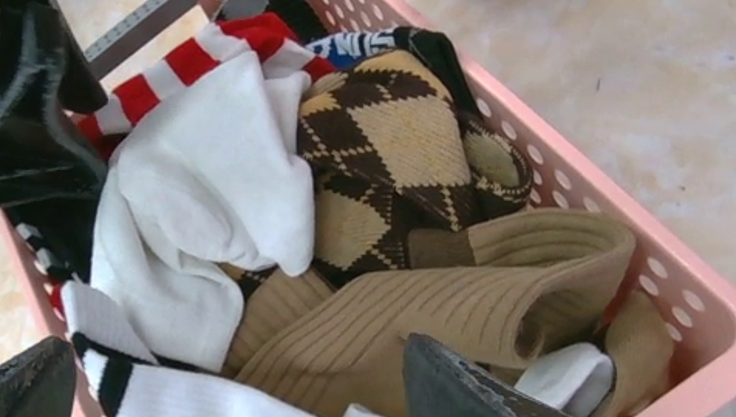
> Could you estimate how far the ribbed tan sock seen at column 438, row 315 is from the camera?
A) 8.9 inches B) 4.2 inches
A)
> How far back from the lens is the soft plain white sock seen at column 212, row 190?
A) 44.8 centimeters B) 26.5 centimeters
B)
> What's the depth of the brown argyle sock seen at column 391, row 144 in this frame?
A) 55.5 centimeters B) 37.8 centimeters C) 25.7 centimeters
C)
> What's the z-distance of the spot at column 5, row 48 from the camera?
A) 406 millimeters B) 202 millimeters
B)
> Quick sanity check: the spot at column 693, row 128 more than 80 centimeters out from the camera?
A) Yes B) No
B)
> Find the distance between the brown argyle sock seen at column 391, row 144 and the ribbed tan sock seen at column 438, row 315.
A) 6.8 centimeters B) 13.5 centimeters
A)
